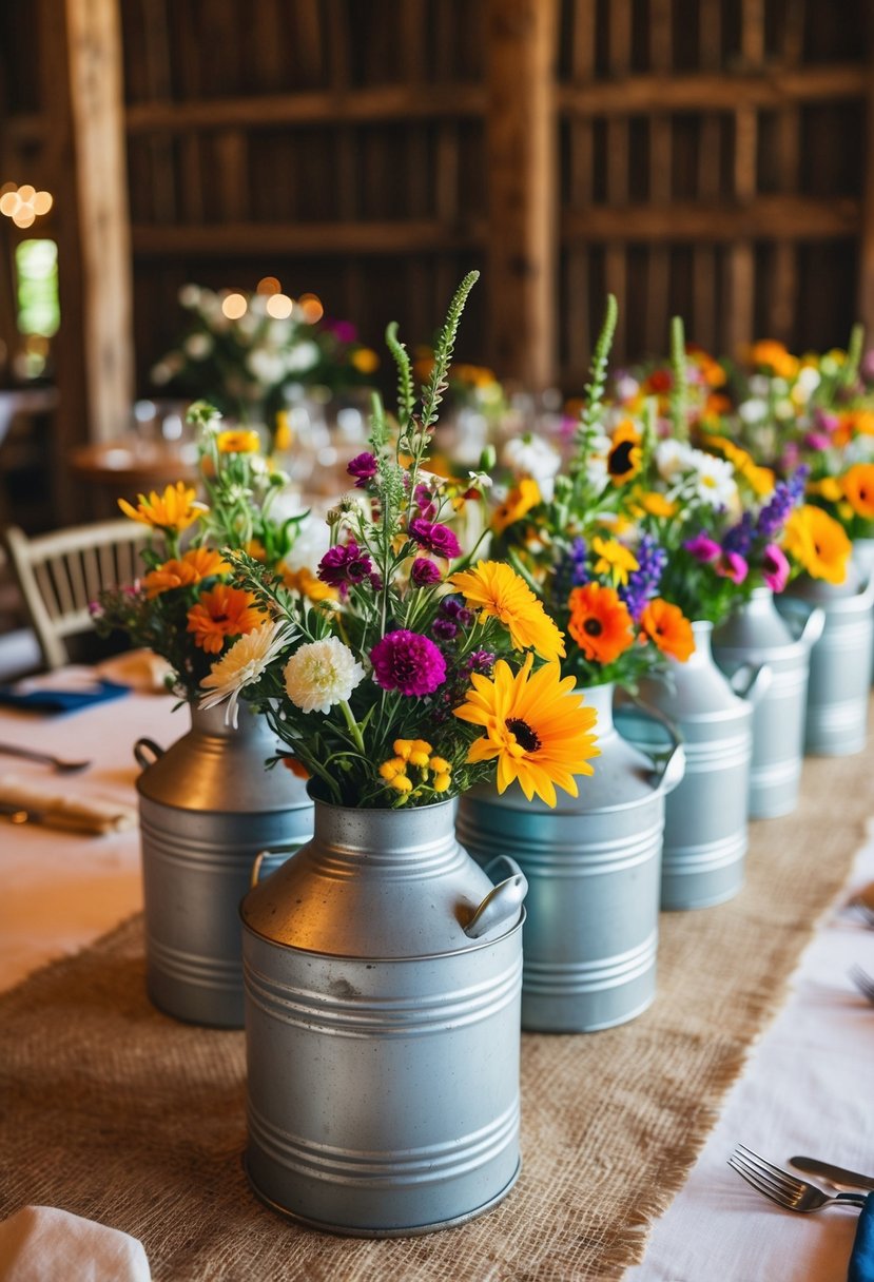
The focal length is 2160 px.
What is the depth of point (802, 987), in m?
1.40
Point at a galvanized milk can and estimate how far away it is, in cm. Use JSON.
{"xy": [384, 1028], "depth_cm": 108.6}
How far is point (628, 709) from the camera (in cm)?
145.9
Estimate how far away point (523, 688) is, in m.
1.08
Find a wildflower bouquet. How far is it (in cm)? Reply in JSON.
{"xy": [406, 639], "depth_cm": 104.7}
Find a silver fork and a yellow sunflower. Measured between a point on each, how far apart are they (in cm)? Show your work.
Silver fork: pixel (784, 1183), depth: about 115.9 cm
Yellow sunflower: pixel (530, 729), depth: about 108.5 cm
Offset across the image: about 28.3 cm
Depth offset = 115.9 - 108.5 = 7.4 cm
Straight-line distance = sqrt(offset across the image^2 + depth offset^2) = sqrt(28.3^2 + 7.4^2) = 29.3 cm
